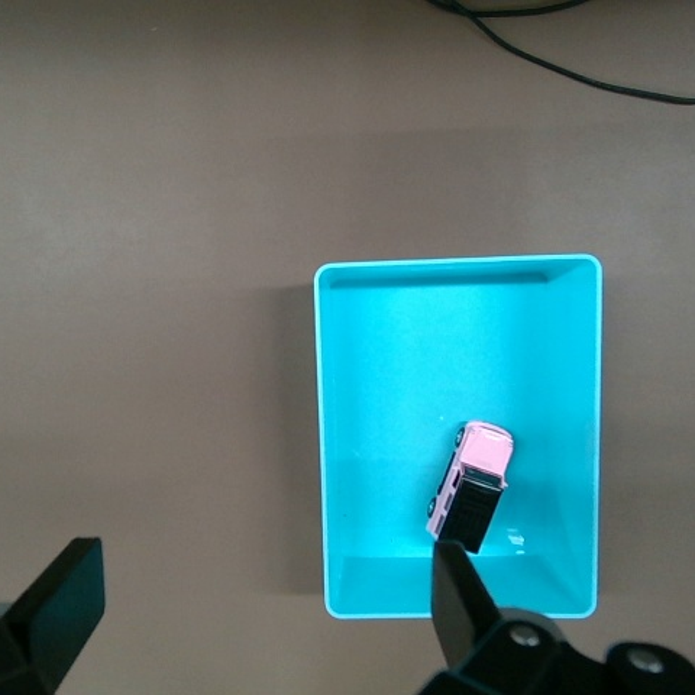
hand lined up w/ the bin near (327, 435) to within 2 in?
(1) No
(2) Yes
(1)
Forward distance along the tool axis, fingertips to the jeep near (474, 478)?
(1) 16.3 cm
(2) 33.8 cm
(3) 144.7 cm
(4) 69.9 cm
(2)
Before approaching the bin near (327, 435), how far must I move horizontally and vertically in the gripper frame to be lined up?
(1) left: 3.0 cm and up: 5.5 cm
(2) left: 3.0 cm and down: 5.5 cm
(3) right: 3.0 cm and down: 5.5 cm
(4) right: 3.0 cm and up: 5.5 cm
(3)
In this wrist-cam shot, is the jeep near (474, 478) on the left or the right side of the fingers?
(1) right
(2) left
(1)
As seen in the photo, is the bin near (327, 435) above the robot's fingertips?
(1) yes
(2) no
(1)
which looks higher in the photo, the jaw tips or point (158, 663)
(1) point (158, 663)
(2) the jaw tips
(2)
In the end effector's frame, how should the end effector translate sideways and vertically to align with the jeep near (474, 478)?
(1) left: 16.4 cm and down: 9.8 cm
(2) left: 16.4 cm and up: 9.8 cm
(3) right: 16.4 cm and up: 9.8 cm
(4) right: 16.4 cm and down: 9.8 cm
(4)
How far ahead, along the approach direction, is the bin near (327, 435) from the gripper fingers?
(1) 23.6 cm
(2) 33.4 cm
(2)
